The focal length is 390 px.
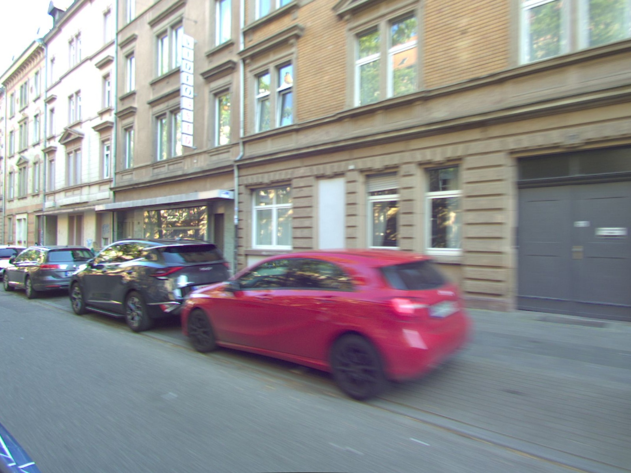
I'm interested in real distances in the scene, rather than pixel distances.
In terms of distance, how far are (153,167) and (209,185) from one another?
4.36 meters

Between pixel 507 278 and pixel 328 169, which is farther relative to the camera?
pixel 328 169

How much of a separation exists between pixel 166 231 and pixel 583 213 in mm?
15448

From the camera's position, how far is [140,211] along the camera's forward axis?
17704 mm

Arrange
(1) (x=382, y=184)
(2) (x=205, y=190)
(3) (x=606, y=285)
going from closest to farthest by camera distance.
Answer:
(3) (x=606, y=285) < (1) (x=382, y=184) < (2) (x=205, y=190)

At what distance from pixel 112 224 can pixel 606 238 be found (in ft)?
64.8

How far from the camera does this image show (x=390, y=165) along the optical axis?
9.64 m

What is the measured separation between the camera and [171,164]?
640 inches

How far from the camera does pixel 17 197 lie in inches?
1214

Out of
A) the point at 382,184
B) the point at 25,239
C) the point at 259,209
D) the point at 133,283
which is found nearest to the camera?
the point at 133,283

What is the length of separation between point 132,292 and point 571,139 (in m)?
8.37

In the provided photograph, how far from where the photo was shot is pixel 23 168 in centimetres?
2993

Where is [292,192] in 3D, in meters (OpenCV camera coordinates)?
(-0.72, -1.30, 11.98)

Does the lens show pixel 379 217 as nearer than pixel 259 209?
Yes

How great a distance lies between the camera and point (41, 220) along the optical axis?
26622 mm

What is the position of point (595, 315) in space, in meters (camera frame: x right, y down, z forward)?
(5.12, 1.41, 7.33)

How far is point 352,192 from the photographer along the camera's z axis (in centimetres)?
1031

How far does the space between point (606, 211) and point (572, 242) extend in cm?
75

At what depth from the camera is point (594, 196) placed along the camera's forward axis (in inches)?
288

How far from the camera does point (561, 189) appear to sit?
767cm

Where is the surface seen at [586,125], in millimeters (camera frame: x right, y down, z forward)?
(4860, -1934, 7166)

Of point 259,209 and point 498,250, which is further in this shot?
point 259,209

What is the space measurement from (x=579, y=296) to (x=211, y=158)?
11932 mm
